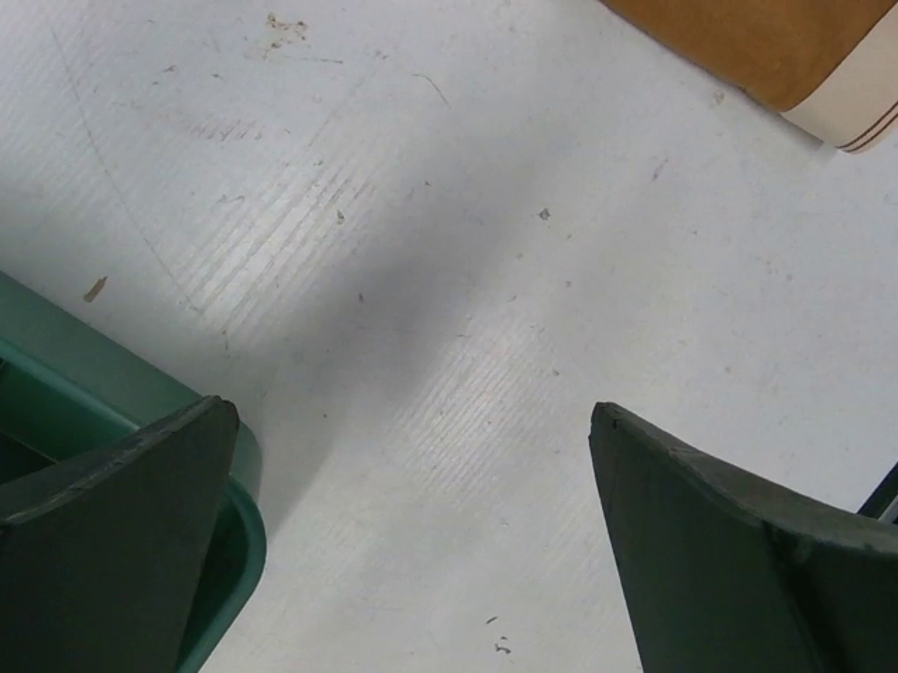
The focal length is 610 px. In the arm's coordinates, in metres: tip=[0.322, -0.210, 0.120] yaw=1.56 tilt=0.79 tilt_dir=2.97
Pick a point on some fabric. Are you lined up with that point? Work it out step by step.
Fabric: pixel (841, 62)
Where the gripper would land if lowered straight down: (381, 355)
Offset right in the picture ~ 0.180 m
Offset up in the picture ~ 0.118 m
Picture right, in the arm's axes = (cos(yaw), sin(yaw)) = (cos(1.56), sin(1.56)) = (0.011, 1.000)
Picture up, in the arm's axes = (-sin(yaw), cos(yaw)) = (-1.000, 0.011)
Move = offset right * picture right + offset up * picture up = 0.180 * (0.011, 1.000) + 0.118 * (-1.000, 0.011) = (-0.116, 0.181) m
Target = tip + move = (0.322, -0.210) + (-0.116, 0.181) = (0.206, -0.029) m
Length of the move = sqrt((-0.116)**2 + 0.181**2) = 0.215 m
Lined up (within 0.02 m)? 0.215 >= 0.02, so no
